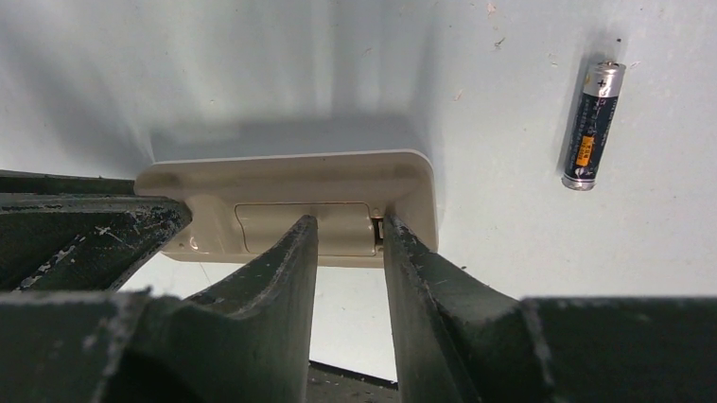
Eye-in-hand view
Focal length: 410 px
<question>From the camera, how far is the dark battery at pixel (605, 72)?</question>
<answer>From where the picture was taken, the dark battery at pixel (605, 72) is about 12.3 centimeters away.</answer>
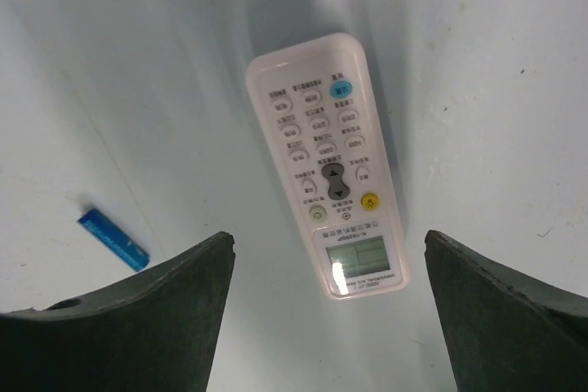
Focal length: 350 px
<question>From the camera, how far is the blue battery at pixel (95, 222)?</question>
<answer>From where the picture was taken, the blue battery at pixel (95, 222) is about 19.0 centimeters away.</answer>
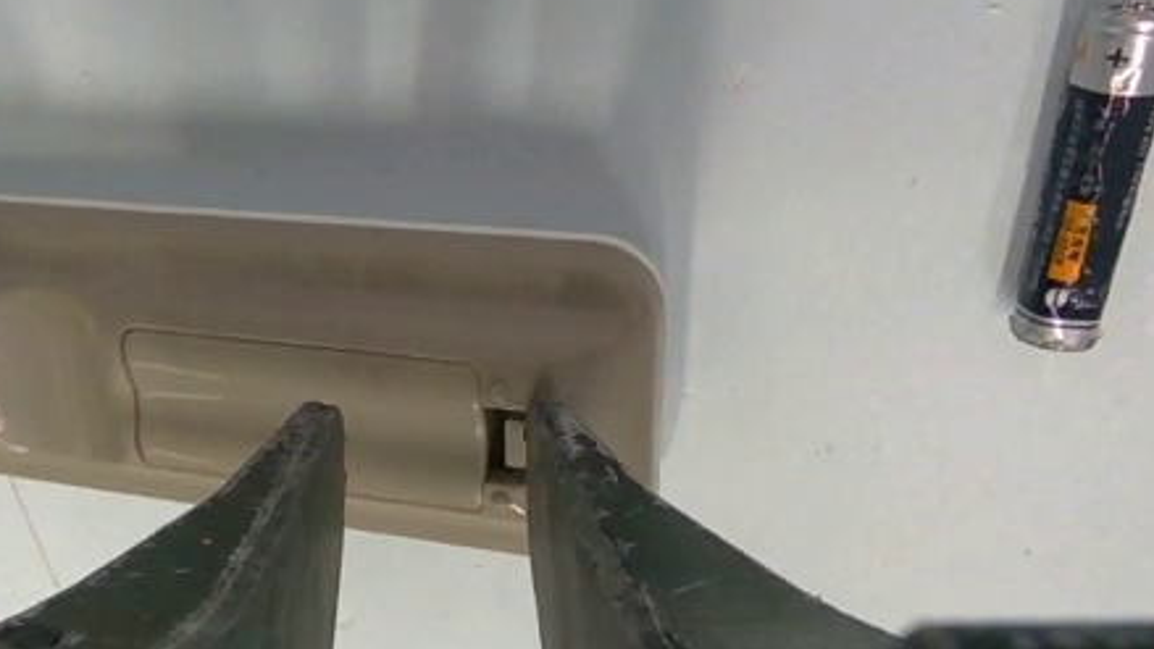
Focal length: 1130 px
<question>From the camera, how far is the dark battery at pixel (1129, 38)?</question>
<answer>From where the picture was taken, the dark battery at pixel (1129, 38) is about 12.7 centimeters away.</answer>
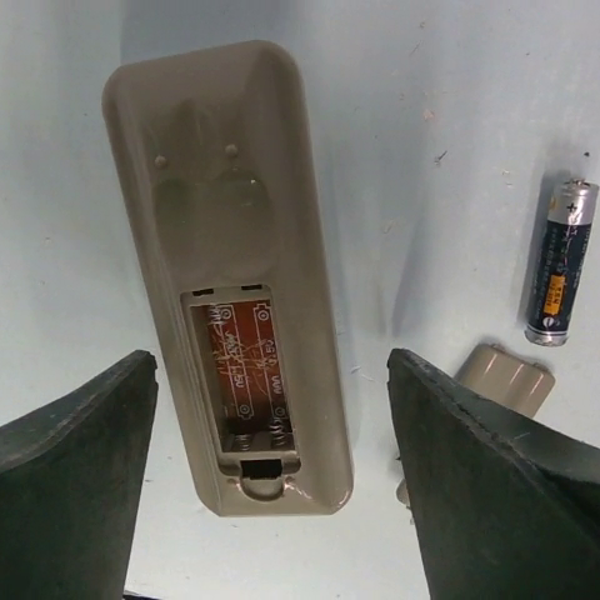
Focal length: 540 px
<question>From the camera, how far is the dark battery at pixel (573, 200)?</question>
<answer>From where the picture was taken, the dark battery at pixel (573, 200) is about 12.9 centimeters away.</answer>
